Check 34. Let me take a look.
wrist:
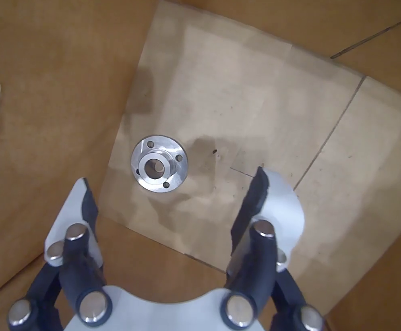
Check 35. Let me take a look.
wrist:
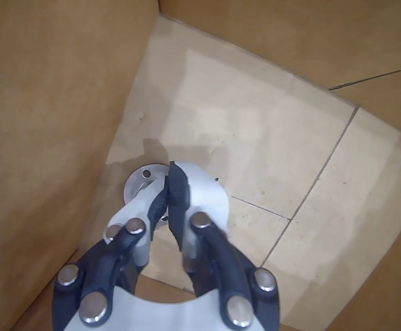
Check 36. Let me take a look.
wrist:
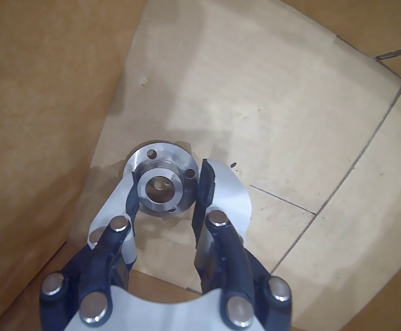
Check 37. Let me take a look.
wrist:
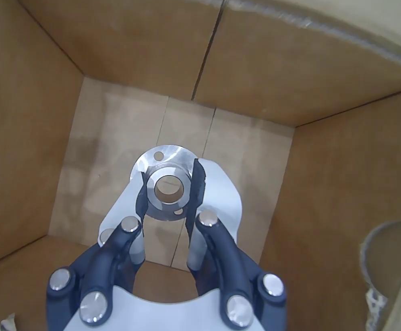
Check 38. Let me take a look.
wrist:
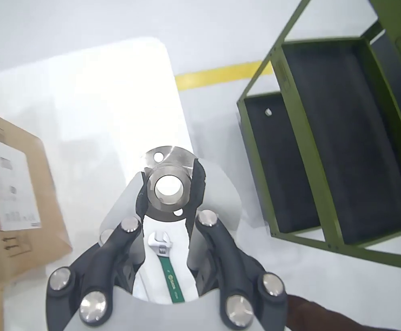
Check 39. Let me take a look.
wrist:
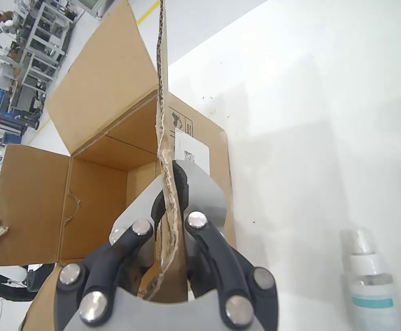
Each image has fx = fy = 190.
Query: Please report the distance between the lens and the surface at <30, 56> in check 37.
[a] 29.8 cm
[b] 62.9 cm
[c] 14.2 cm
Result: c
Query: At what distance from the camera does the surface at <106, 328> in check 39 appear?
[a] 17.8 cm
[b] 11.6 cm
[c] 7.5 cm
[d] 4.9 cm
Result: d
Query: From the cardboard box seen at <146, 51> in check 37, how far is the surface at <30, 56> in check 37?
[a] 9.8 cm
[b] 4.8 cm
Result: a
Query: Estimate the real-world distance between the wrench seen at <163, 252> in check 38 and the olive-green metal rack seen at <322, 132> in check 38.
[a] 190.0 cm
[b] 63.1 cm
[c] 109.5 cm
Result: b
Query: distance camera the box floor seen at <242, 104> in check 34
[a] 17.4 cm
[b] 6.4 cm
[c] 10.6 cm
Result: a
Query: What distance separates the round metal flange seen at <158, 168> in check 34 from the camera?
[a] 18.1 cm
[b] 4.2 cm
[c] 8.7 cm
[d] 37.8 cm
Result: a
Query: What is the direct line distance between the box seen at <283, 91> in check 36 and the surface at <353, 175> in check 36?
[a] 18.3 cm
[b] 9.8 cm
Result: b
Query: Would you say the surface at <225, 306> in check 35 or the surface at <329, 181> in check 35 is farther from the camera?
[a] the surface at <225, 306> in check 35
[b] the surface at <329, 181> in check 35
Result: b
